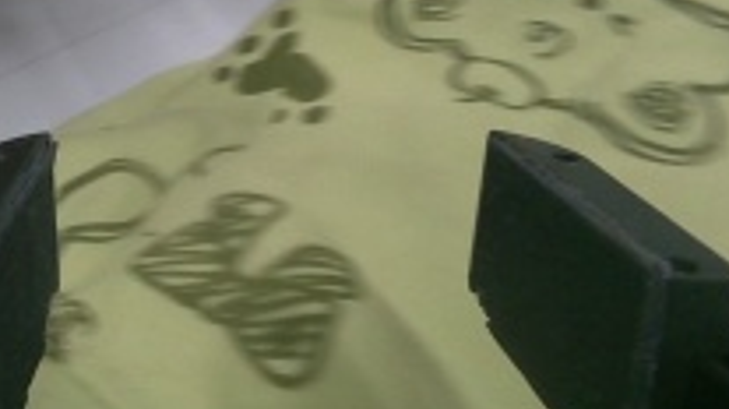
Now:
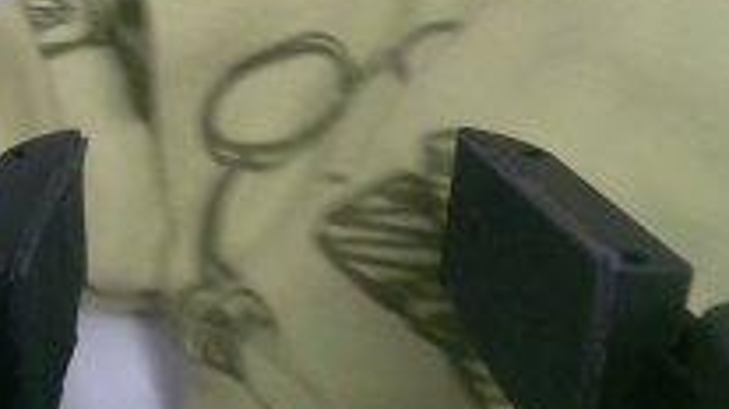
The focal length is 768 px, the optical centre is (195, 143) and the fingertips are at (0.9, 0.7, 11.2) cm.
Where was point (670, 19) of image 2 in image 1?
[392, 142]
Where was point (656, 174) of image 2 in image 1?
[385, 241]
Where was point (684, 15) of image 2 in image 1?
[401, 138]
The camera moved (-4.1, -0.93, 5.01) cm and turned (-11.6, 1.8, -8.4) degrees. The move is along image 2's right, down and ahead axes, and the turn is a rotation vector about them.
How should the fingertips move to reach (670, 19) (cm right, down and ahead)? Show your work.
Match in image 1: (392, 142)
Lens distortion: small
Corrected for the turn = (392, 142) rotated by (11.6, -1.8, 8.4) degrees = (379, 13)
Disparity in x = 379 - 670 = -291 px
Pixels from centre = 379 - 195 = 184 px
Depth = (focal length * move right - pixels from centre * move ahead) / disparity = (768 * (-4.1) - 184 * 5.01) / (-291) = (-3148.8 - 921.84) / (-291) = -4070.64 / (-291) = 14.0 cm
Right of the camera = (x - centre x) * depth / focal length = (670 - 195) * 14.0 / 768 = 8.7 cm
Down from the camera = (y - centre y) * depth / focal length = (19 - 143) * 14.0 / 768 = -2.3 cm
Offset = (right, down, depth) - fingertips = (8.7, -2.3, 14.0) - (0.9, 0.7, 11.2) = (7.8, -3.0, 2.8) cm
Would the fingertips close on that exact spot? no
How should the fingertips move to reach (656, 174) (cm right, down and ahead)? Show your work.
Match in image 1: (385, 241)
Lens distortion: small
Corrected for the turn = (385, 241) rotated by (11.6, -1.8, 8.4) degrees = (353, 110)
Disparity in x = 353 - 656 = -303 px
Pixels from centre = 353 - 195 = 158 px
Depth = (focal length * move right - pixels from centre * move ahead) / disparity = (768 * (-4.1) - 158 * 5.01) / (-303) = (-3148.8 - 791.58) / (-303) = -3940.38 / (-303) = 13.0 cm
Right of the camera = (x - centre x) * depth / focal length = (656 - 195) * 13.0 / 768 = 7.8 cm
Down from the camera = (y - centre y) * depth / focal length = (174 - 143) * 13.0 / 768 = 0.5 cm
Offset = (right, down, depth) - fingertips = (7.8, 0.5, 13.0) - (0.9, 0.7, 11.2) = (6.9, -0.2, 1.8) cm
Would the fingertips close on that exact spot? no
